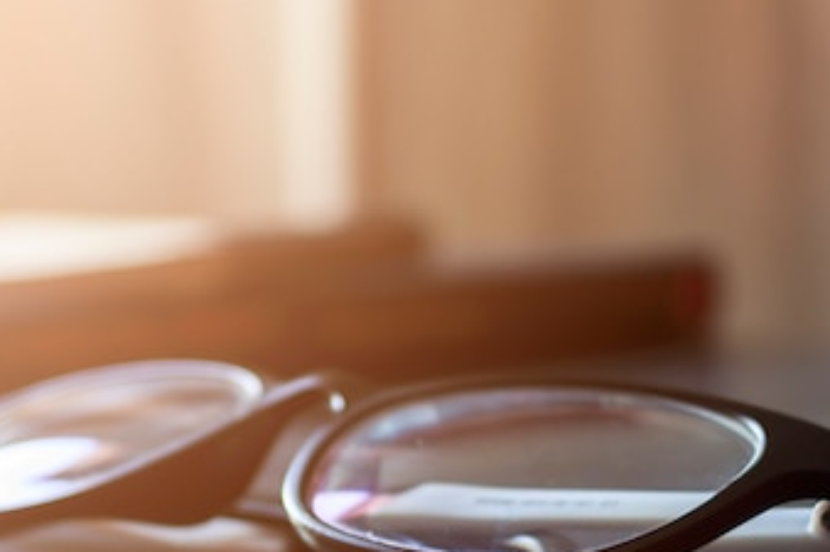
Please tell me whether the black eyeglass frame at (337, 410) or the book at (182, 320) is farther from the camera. the book
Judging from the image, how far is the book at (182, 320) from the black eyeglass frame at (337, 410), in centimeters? 20.7 centimeters
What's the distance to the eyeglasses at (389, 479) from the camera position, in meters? 0.347 meters
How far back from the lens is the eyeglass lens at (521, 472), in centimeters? 34.9 centimeters
